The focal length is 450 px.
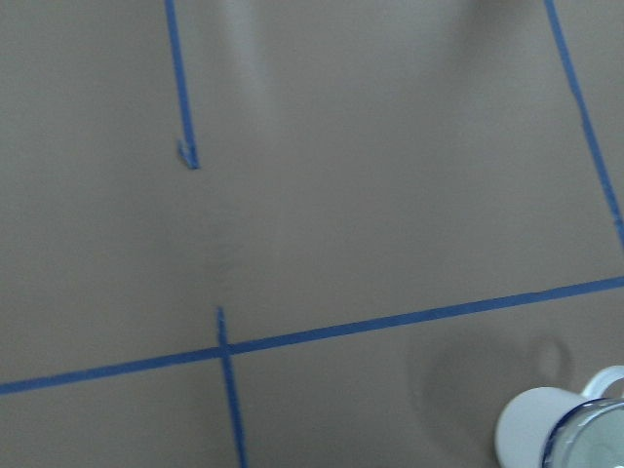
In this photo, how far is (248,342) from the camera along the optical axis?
1.374 ft

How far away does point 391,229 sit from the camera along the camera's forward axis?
435 mm

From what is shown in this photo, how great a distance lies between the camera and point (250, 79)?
1.514 feet

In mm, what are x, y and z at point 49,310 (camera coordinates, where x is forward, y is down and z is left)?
(425, 69, 247)

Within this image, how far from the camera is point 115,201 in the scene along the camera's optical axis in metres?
0.44

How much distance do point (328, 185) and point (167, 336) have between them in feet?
0.68

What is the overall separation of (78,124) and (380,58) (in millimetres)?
313

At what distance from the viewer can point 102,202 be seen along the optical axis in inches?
17.37

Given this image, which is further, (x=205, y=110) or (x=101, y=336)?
(x=205, y=110)

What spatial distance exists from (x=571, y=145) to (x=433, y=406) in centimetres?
28.7

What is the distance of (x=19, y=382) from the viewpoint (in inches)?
16.31

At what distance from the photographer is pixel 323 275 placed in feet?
1.41

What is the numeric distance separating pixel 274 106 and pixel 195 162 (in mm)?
97

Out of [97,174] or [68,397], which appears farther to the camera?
[97,174]

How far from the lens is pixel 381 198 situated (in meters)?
0.44

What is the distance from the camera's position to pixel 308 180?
0.44 metres

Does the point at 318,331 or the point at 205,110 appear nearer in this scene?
the point at 318,331

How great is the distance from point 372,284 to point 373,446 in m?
0.14

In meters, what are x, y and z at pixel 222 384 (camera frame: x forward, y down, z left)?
(0.413, 0.135, 0.082)

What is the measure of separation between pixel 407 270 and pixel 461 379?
0.360 ft

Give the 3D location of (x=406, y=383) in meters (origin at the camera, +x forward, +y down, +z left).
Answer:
(0.412, 0.133, -0.085)
